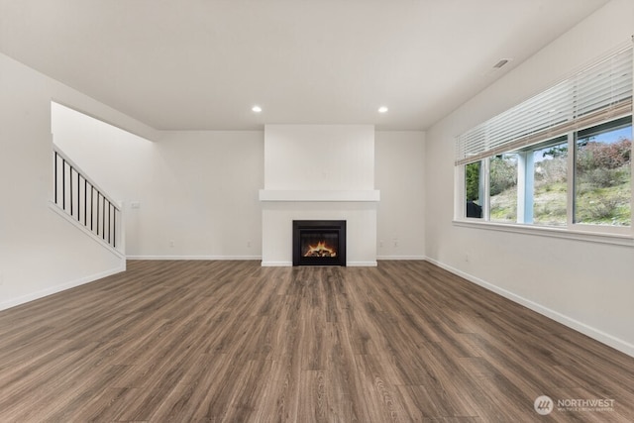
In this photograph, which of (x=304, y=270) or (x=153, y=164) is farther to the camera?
(x=153, y=164)

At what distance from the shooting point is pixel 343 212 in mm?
5008

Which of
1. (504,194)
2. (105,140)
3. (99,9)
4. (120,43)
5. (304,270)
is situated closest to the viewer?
(99,9)

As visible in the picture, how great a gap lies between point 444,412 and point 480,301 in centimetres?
203

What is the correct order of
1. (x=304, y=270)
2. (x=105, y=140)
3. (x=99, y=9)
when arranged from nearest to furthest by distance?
1. (x=99, y=9)
2. (x=304, y=270)
3. (x=105, y=140)

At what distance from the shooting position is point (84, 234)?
3711 millimetres

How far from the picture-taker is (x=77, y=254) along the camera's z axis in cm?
361

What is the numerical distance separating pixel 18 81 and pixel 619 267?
238 inches

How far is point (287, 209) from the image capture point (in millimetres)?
5012

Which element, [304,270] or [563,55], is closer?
[563,55]

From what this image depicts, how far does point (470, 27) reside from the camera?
7.44 ft

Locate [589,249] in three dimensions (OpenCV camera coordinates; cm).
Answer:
(228, 31, 215)

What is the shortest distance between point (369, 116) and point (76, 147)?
19.8 feet

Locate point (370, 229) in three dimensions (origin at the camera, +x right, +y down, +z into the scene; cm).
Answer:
(105, 35, 502)

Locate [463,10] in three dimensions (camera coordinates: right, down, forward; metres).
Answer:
(1.18, -1.63, 2.08)

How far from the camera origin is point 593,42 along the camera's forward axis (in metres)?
2.14

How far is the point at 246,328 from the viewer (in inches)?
89.0

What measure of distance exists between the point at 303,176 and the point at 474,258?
3173 millimetres

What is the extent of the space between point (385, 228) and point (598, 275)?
3551 millimetres

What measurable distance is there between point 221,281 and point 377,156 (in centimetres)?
394

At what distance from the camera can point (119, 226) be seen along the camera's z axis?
14.6ft

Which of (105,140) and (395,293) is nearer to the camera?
(395,293)

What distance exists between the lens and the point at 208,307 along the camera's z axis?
2.76 meters
